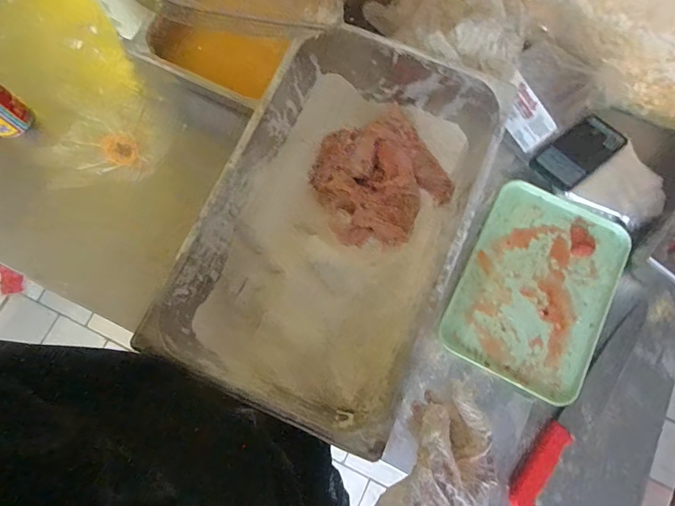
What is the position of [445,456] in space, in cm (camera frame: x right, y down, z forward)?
(10.1, 19.1, 38.0)

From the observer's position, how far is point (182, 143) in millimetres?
698

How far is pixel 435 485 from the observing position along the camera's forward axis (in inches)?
14.55

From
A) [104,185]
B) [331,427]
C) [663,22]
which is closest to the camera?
[331,427]

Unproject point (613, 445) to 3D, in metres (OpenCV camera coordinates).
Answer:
(0.397, 0.278, 0.582)

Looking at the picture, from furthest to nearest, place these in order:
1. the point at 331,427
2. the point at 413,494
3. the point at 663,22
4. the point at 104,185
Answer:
the point at 104,185
the point at 663,22
the point at 331,427
the point at 413,494

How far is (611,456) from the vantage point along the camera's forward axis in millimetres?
580

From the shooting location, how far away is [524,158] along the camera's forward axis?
2.195 ft

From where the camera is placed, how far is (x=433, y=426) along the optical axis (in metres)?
0.399

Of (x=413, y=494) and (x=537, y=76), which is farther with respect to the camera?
(x=537, y=76)

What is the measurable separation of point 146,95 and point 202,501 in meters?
0.647

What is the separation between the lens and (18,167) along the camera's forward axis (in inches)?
26.36

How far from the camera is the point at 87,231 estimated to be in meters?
0.688

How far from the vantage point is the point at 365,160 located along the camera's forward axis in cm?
62.3

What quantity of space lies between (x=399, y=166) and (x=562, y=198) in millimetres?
267

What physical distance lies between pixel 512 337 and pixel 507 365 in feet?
0.139

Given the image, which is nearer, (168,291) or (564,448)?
(168,291)

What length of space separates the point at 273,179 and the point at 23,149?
1.458ft

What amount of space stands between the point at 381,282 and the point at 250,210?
22.2 centimetres

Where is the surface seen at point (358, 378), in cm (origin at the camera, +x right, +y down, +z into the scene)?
(2.9, 17.5, 56.4)

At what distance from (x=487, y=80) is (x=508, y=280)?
0.993 feet

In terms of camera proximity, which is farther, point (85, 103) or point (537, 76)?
point (85, 103)

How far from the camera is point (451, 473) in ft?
1.224
